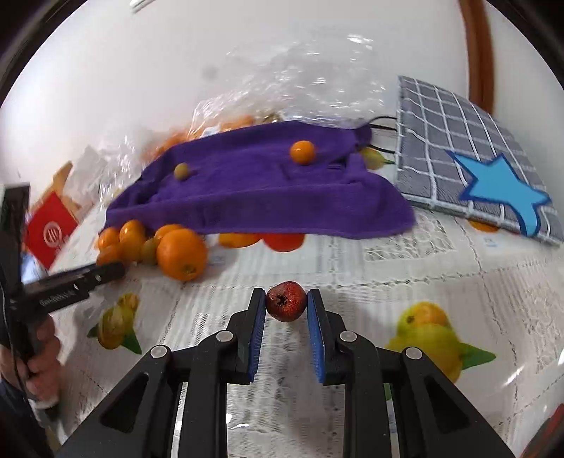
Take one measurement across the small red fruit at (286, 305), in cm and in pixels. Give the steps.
True span ≈ 2.2 cm
Endpoints: (286, 281), (286, 322)
Span in the image = 322 − 281 = 41 px
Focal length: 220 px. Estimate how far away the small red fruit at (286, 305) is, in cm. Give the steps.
Depth = focal length × true span ÷ span in the image = 220 × 2.2 ÷ 41 = 11.8 cm
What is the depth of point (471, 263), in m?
0.125
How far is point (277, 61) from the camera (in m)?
0.339
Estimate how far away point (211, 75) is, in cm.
39.3
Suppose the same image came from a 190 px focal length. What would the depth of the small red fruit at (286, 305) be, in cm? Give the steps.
Depth = focal length × true span ÷ span in the image = 190 × 2.2 ÷ 41 = 10.2 cm
